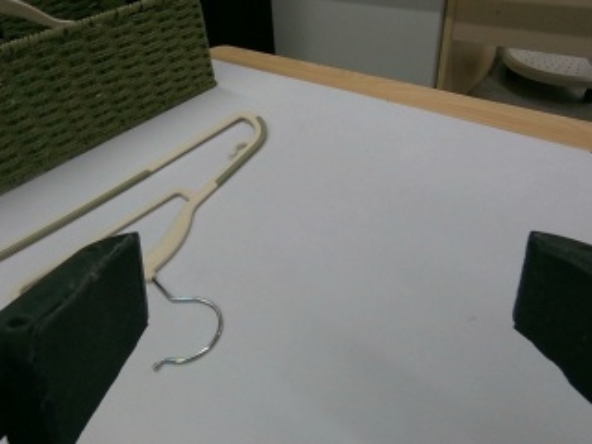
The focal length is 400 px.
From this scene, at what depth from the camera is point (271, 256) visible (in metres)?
0.293

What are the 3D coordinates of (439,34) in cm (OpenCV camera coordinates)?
(49.1, -64.4, 137.3)

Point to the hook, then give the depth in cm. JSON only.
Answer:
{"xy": [221, 322], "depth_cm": 25.2}

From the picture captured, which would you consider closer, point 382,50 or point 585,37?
point 585,37

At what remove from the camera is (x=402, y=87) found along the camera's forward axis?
51.8cm

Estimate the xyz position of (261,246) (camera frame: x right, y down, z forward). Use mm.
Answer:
(-26, 19, 301)

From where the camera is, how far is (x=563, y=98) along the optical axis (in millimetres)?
1608

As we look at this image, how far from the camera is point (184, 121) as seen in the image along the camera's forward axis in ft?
1.532

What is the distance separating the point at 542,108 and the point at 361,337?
5.626 ft

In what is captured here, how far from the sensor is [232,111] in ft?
1.545

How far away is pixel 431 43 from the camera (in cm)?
140.2

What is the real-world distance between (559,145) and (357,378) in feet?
0.948

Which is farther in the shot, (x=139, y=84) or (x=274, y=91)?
(x=274, y=91)

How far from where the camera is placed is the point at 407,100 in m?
0.489

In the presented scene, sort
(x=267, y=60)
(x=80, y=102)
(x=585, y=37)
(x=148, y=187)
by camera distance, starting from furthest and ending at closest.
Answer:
(x=585, y=37) → (x=267, y=60) → (x=80, y=102) → (x=148, y=187)

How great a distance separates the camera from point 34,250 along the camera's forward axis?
0.324 m

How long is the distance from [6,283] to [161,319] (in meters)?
0.137

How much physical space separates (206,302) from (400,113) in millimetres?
290
